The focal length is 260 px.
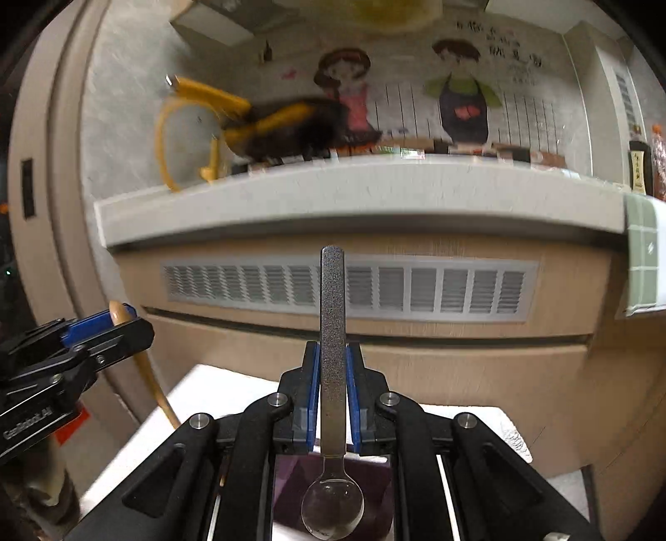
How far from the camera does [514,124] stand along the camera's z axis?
0.549 meters

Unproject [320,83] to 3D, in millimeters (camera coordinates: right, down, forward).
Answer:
(-39, -680, 679)

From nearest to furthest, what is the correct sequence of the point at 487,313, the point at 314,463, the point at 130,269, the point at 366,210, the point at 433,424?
the point at 433,424, the point at 314,463, the point at 366,210, the point at 487,313, the point at 130,269

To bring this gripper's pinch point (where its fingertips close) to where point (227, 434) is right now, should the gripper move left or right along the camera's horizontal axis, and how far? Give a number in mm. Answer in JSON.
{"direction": "left", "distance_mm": 35}

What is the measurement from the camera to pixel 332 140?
19.98 inches

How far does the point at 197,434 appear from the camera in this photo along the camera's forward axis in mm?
60

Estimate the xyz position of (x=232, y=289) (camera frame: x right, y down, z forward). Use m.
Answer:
(-0.151, 0.011, 0.369)

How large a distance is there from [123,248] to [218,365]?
348 mm

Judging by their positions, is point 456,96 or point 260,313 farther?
point 456,96

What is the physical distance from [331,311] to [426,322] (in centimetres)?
21.7

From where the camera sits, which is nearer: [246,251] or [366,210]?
[366,210]

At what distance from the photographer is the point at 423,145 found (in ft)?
2.251

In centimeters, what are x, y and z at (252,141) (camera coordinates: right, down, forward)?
(-16.3, -29.0, 45.1)

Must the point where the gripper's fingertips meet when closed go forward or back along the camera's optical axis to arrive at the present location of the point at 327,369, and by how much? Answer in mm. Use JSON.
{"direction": "back", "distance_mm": 22}

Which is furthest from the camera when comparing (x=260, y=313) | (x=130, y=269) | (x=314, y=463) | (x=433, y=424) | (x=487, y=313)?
(x=130, y=269)

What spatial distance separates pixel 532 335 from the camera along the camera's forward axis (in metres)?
0.261

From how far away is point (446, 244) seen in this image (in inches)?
10.23

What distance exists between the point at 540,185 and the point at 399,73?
715mm

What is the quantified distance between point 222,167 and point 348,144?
0.404 meters

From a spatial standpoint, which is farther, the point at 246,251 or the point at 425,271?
the point at 246,251

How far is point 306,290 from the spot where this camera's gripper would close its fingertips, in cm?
20.7

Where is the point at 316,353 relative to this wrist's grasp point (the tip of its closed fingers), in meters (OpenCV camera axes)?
(-0.008, -0.003, -0.012)

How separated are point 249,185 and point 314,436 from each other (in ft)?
0.883

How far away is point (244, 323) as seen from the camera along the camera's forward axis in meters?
0.411

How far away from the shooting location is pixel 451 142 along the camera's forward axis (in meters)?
0.653

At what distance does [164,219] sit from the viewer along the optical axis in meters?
0.327

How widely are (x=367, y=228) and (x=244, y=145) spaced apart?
374mm
